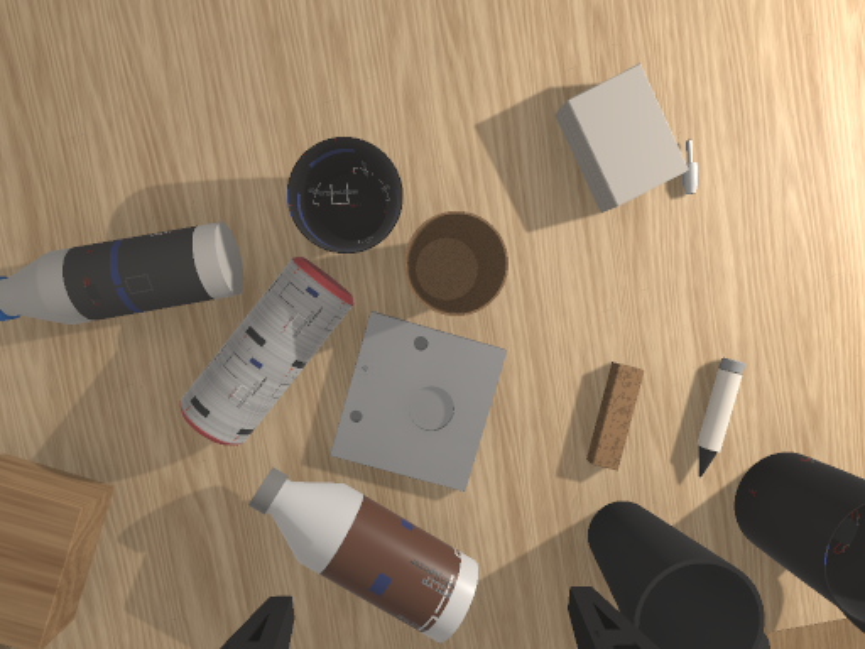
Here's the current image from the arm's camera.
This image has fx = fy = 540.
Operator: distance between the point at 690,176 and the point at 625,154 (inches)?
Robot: 2.5 inches
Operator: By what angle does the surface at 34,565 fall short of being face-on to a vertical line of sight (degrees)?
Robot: 0°
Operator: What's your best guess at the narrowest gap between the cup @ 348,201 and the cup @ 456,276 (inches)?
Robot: 0.6 inches
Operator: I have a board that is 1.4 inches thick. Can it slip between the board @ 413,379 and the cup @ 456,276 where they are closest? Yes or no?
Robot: no
